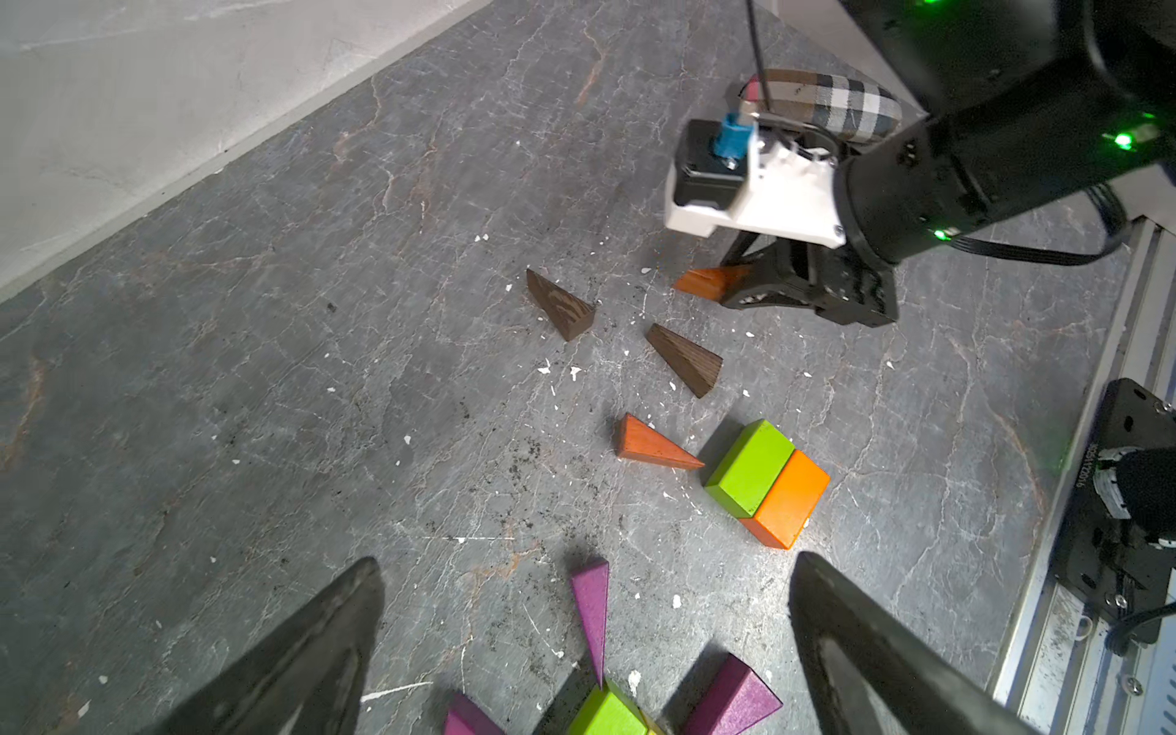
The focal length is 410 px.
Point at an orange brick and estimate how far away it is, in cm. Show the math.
Location: (798, 488)
Edges: (759, 540), (818, 466)
Apparent span = √((818 − 759)² + (540 − 466)²) = 95 px
Actual span ≈ 6.4 cm
Distance = focal length × actual span ÷ apparent span = 410 × 6.4 ÷ 95 = 27.6 cm
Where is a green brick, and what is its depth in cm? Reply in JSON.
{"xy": [745, 476], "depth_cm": 28.4}
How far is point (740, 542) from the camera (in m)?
0.297
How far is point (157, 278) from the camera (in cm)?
32.3
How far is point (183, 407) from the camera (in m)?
0.292
